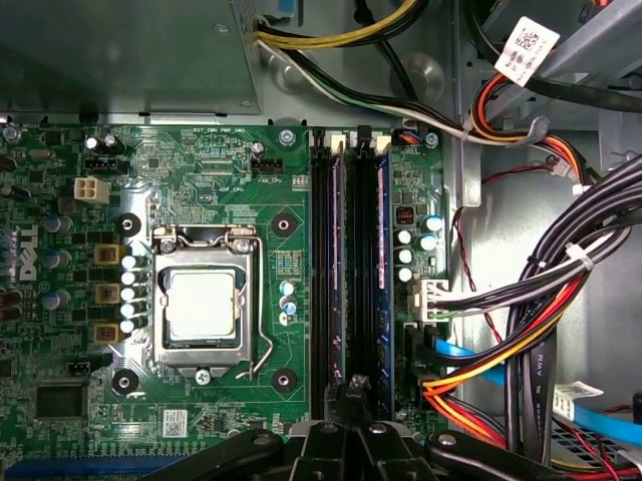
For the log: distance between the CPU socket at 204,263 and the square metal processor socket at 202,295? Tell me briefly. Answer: Somewhere around 1.5 cm.
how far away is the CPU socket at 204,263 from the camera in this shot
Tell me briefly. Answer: The depth is 18.7 cm.
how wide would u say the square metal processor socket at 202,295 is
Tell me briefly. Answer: Just about 3.2 cm.
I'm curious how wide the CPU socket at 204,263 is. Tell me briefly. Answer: Roughly 4.6 cm.
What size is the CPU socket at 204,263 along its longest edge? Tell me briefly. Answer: Approximately 6.7 cm.
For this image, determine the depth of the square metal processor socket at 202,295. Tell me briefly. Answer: It's roughly 18.6 cm from the lens.
